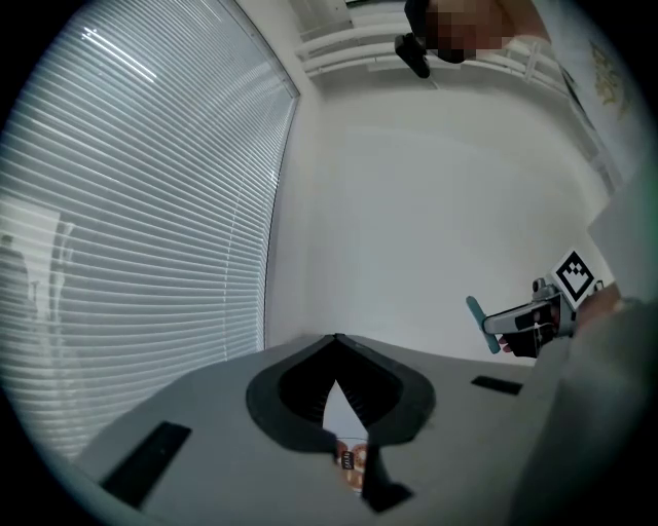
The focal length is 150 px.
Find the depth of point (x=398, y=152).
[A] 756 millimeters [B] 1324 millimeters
[A] 756 millimeters
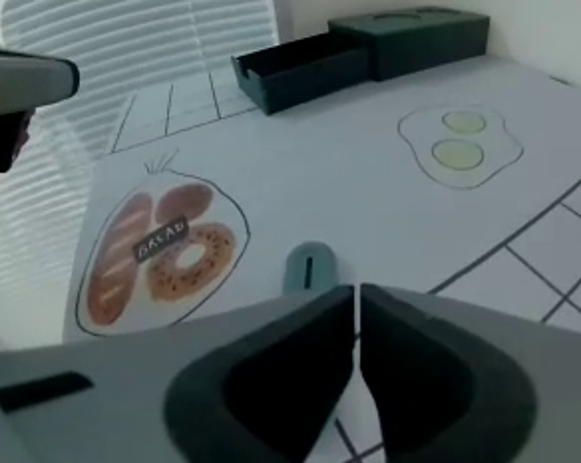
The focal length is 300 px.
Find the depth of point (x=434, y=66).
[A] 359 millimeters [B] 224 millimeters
[A] 359 millimeters
